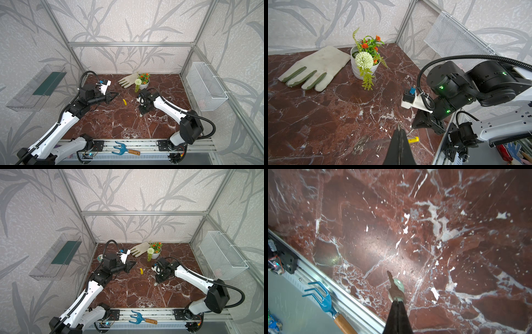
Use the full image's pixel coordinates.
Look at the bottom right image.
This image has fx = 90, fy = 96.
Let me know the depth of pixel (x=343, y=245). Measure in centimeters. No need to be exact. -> 23 cm from the camera.
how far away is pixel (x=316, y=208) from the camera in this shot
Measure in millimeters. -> Its depth is about 222 mm.
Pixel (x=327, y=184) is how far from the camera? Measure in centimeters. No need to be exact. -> I'd estimate 20 cm.
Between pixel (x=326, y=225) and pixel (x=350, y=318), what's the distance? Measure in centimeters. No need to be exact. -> My estimate is 25 cm.
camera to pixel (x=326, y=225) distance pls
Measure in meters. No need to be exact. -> I'd estimate 0.23 m.
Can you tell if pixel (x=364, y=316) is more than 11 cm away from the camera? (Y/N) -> Y
